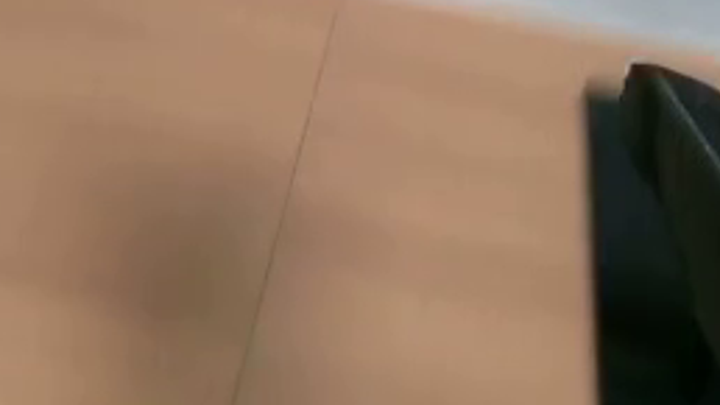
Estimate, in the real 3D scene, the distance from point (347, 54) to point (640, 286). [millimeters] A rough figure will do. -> 271
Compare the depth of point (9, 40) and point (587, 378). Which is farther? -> point (9, 40)
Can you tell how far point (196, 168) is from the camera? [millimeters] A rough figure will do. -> 623
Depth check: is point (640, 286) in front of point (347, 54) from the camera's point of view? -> yep
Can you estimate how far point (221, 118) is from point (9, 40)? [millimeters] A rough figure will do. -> 183
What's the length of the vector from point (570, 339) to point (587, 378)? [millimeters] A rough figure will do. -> 27
